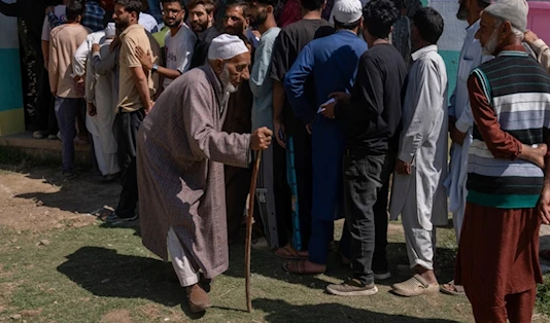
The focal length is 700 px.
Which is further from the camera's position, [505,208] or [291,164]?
[291,164]

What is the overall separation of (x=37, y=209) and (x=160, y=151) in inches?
111

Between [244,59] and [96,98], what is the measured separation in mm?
3002

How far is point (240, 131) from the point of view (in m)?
5.61

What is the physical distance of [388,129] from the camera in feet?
14.7

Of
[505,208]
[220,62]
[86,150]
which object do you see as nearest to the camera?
[505,208]

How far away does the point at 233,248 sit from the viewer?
18.3ft

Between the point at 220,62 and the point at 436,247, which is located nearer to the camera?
the point at 220,62

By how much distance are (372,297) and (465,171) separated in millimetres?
1025

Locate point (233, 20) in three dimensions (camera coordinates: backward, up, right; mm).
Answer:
(-5451, 1096, -323)

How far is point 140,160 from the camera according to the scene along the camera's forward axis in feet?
14.8

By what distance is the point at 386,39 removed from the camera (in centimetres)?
456

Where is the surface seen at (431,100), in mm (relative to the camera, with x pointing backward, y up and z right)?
(-4426, 386, 984)

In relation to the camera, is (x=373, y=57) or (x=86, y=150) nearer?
(x=373, y=57)

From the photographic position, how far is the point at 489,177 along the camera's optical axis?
3556mm

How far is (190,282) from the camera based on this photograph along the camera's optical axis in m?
4.36

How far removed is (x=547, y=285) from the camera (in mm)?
4663

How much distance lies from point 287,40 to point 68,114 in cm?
343

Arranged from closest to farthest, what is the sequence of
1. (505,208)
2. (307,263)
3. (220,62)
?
(505,208) < (220,62) < (307,263)

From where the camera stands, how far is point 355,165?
4535mm

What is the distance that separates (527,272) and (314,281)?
1.64m

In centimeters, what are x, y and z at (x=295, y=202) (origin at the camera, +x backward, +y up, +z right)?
(-520, -30, 15)

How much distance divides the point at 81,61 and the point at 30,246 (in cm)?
220
